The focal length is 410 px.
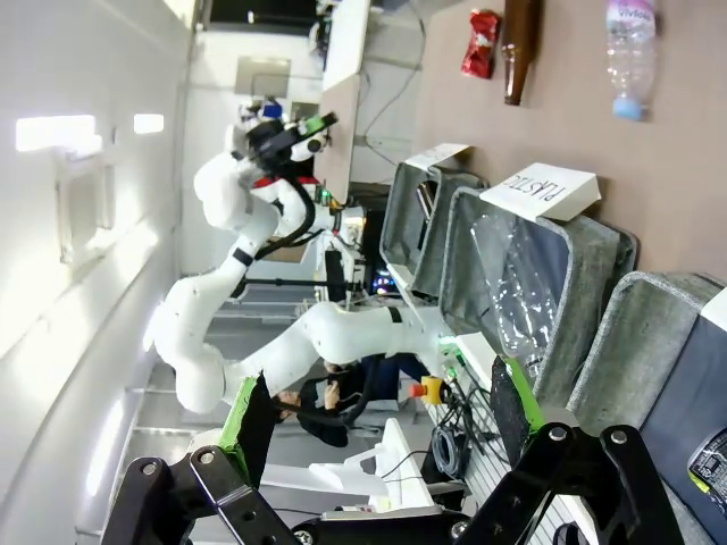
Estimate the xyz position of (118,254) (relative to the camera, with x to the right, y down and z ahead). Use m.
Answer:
(-2.168, -0.223, 3.232)

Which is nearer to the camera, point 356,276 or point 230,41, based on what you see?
point 356,276

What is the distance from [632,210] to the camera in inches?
15.15

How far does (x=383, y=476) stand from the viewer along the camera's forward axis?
43.96 inches

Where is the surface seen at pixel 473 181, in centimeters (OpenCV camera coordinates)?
(19.1, -17.3, 69.3)

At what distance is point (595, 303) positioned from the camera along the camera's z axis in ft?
1.24

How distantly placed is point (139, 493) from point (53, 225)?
284.6 cm

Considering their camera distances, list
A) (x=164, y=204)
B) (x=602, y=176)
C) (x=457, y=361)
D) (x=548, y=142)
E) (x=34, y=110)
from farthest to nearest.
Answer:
(x=164, y=204) > (x=34, y=110) > (x=457, y=361) > (x=548, y=142) > (x=602, y=176)

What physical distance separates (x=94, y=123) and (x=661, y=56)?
11.406ft

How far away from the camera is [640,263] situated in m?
0.37

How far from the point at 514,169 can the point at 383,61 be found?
193.9cm

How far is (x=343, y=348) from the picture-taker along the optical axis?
90.1 centimetres

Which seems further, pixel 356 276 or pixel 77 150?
pixel 77 150

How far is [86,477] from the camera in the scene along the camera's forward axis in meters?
2.33

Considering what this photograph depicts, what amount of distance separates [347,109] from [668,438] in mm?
1976

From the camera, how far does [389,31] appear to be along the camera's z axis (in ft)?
7.04

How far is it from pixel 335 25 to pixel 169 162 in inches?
126.30

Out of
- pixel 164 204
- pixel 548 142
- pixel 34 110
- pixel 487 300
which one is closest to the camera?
pixel 548 142

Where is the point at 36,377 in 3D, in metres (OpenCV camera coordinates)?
(-1.895, 0.565, 1.824)

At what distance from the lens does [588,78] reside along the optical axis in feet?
1.41

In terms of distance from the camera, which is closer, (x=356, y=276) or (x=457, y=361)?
(x=457, y=361)

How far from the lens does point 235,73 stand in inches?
200.56

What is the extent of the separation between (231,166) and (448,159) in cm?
42.8
